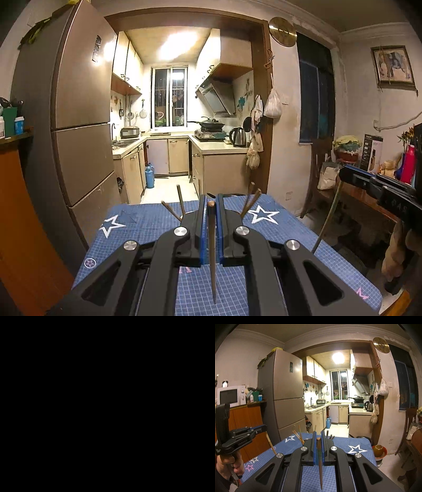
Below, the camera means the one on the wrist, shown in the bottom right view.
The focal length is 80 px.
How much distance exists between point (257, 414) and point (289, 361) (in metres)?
0.835

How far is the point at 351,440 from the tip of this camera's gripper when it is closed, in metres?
0.613

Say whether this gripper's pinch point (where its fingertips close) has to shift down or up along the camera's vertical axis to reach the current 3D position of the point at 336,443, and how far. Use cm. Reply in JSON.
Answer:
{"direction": "down", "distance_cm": 22.2}

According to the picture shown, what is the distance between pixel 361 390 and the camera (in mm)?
2135

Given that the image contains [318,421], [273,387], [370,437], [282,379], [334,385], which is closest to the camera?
[273,387]

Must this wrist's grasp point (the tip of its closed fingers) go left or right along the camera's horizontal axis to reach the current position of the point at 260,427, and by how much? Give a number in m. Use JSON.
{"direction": "left", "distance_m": 0.157}

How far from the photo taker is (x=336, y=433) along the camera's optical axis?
2304 millimetres

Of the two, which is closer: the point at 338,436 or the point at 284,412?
the point at 284,412

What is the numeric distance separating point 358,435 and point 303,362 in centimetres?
215.3

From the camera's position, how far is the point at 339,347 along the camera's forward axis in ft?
3.621

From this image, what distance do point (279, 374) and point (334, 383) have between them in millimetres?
2933

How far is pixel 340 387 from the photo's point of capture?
10.807ft

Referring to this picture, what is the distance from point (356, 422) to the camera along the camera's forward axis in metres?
1.416

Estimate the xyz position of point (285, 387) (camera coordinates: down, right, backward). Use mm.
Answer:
(-317, -416, -934)

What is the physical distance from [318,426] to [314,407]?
0.572 m

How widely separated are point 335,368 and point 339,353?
1304 mm

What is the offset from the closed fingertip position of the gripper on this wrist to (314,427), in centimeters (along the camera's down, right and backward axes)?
(32.9, -9.9, -174.0)

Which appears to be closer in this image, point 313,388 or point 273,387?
point 273,387

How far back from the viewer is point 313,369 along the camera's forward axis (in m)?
2.133

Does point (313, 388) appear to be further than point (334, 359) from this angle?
Yes

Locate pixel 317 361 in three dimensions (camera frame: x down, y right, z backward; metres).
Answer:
(-1.734, -0.026, -2.369)

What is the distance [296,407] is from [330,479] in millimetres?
1028

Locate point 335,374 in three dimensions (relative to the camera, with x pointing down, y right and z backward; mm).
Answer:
(-1669, 770, -3235)

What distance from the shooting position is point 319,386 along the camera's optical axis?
3.446 meters

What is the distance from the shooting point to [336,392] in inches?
134.60

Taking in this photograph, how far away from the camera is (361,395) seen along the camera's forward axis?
2.351 metres

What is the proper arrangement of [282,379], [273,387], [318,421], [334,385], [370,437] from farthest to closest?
[334,385] → [318,421] → [370,437] → [282,379] → [273,387]
